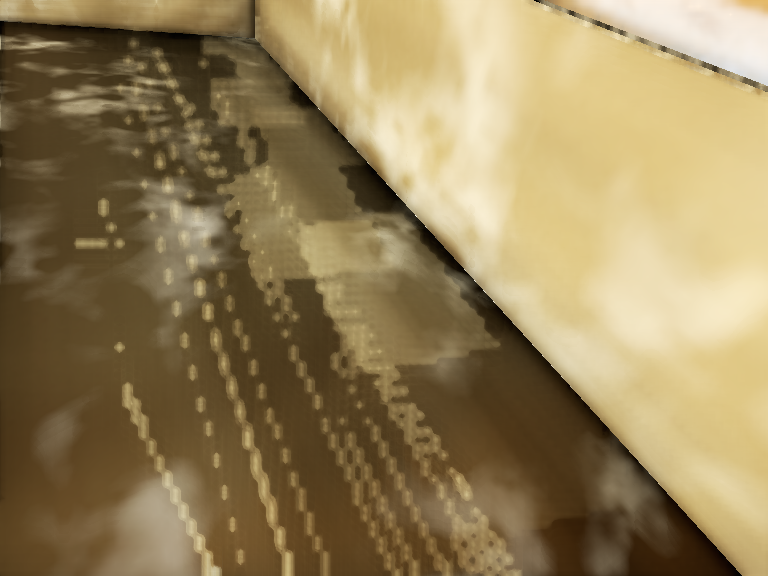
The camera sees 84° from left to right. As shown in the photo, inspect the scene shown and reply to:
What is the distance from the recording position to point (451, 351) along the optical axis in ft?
0.458

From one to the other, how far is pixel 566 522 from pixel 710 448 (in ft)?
0.128

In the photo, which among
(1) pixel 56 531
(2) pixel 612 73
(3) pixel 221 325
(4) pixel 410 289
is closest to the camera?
(1) pixel 56 531

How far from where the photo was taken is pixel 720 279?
3.73 inches

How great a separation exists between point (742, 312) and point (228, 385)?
0.405 ft

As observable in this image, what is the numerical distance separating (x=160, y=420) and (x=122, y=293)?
0.048 metres

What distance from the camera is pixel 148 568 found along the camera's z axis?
8.3cm

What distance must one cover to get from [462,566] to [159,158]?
193mm

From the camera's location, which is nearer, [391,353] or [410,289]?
[391,353]

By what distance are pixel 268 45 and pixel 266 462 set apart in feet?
1.044

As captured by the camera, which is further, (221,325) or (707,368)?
(221,325)

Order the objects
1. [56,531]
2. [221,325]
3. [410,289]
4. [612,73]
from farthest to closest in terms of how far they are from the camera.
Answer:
[410,289] → [221,325] → [612,73] → [56,531]

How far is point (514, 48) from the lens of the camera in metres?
0.130

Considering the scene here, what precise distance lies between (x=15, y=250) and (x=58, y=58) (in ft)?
0.591

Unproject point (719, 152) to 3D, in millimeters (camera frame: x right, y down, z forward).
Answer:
(71, -29, 90)

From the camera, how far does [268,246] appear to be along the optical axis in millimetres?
161

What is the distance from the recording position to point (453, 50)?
0.501ft

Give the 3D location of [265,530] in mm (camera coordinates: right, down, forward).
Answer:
(-25, 52, 92)

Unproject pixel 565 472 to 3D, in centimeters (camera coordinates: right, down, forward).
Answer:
(4.9, 5.0, 11.5)

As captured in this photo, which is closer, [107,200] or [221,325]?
[221,325]

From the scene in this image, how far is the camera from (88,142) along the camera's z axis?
189 millimetres

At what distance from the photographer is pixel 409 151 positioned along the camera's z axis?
189mm

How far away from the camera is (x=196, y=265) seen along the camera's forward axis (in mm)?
146
